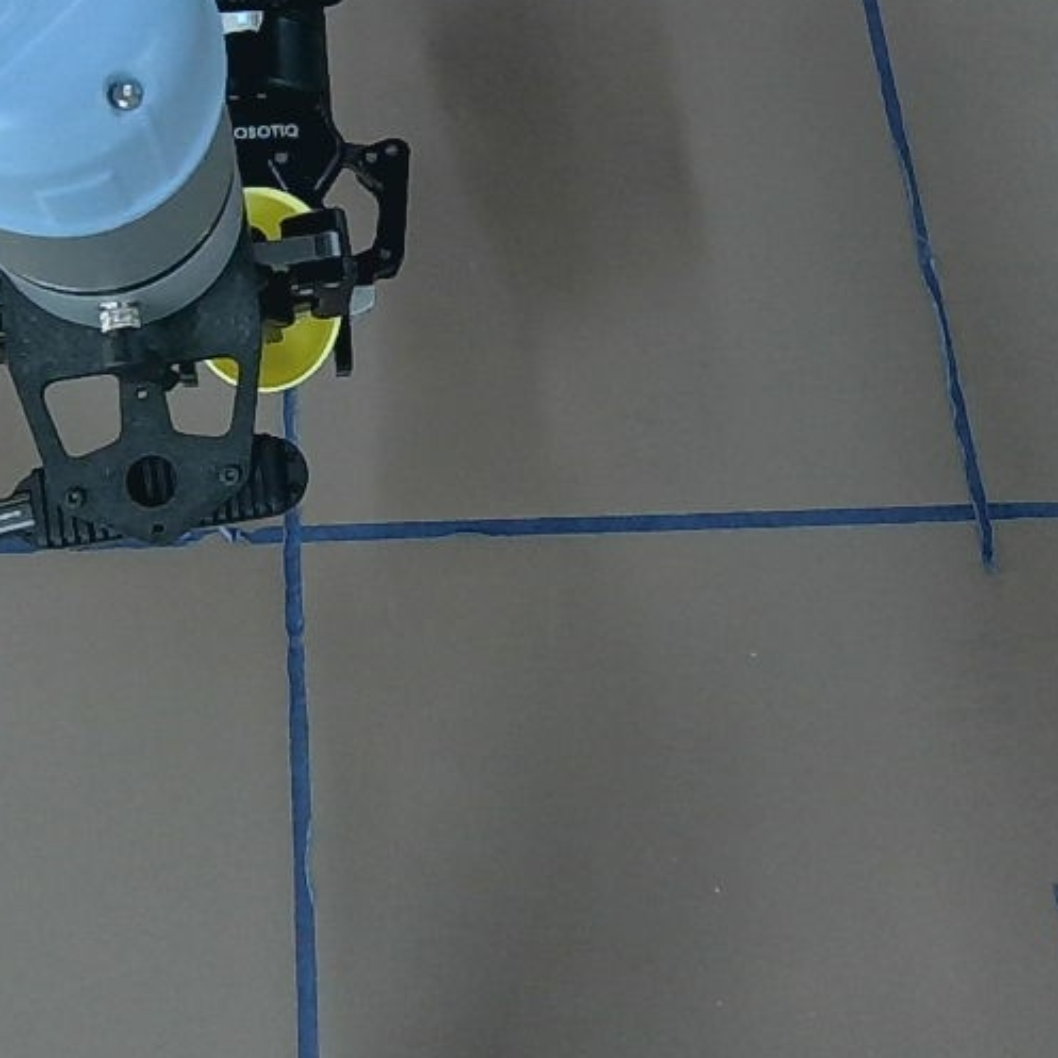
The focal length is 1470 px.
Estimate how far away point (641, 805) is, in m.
0.782
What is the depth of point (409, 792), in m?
0.781
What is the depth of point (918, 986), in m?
0.750
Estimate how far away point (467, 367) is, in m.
0.885
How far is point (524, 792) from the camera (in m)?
0.782
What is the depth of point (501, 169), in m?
0.940
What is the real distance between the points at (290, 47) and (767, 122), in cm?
43.2
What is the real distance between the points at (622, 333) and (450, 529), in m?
0.164
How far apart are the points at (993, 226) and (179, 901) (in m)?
0.638
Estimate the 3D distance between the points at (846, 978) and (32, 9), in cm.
67.3
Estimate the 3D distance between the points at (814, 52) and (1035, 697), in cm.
43.8
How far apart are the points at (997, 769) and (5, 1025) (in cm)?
53.5
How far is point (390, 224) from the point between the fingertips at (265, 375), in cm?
8.7
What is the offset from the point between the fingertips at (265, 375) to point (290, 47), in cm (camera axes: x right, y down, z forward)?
1.2, -14.4, -0.6
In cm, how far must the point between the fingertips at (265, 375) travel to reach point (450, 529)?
22.9
